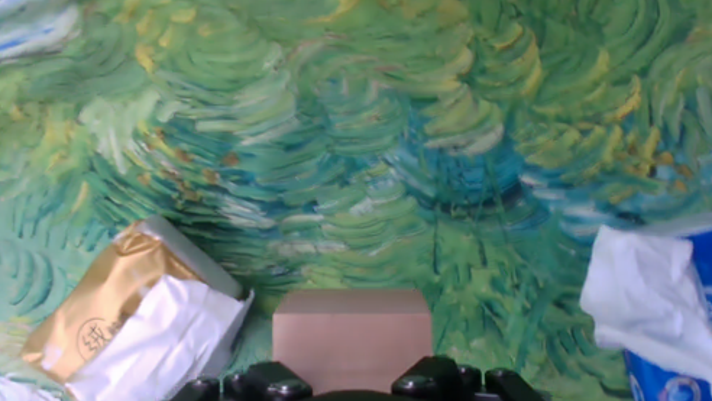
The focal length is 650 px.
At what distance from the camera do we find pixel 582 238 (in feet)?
1.68

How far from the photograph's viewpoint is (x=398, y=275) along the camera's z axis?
519 mm

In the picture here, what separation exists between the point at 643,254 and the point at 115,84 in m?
0.41

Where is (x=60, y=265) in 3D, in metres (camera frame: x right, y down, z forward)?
(-0.234, 0.051, 0.523)

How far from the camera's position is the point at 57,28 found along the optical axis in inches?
19.66

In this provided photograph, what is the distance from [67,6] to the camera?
0.50 meters

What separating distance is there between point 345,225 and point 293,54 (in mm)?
138

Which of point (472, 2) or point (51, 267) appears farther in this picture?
point (51, 267)

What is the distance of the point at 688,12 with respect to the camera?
1.605 feet

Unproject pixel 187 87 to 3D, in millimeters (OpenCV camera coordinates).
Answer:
(-130, -87, 505)

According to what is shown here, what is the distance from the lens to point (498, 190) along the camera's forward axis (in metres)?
0.51

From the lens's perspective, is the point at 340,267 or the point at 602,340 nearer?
the point at 602,340

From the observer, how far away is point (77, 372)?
47.6cm

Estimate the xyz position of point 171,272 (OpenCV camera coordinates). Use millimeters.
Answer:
(-131, 51, 466)

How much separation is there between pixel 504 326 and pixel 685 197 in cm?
17.2

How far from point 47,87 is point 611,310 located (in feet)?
1.49

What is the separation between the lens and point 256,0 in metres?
0.49

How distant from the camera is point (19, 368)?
531 millimetres

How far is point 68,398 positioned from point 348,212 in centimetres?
27.0

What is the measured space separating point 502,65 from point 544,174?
90mm

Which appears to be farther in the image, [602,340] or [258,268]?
[258,268]
